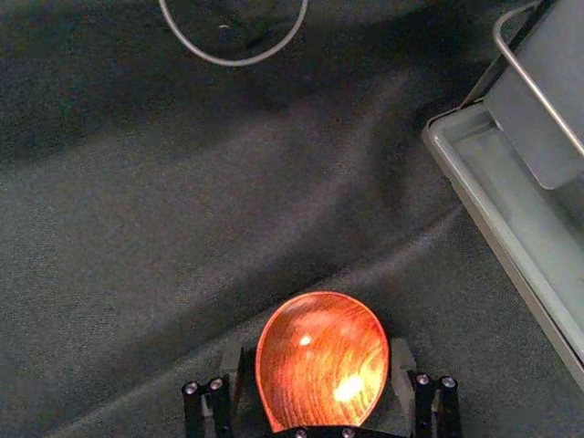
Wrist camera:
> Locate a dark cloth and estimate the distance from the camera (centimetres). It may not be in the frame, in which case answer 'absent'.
(182,246), 20.9 cm
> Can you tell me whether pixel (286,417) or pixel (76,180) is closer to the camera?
pixel (286,417)
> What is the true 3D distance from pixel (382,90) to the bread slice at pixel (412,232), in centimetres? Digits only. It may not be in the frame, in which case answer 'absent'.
absent
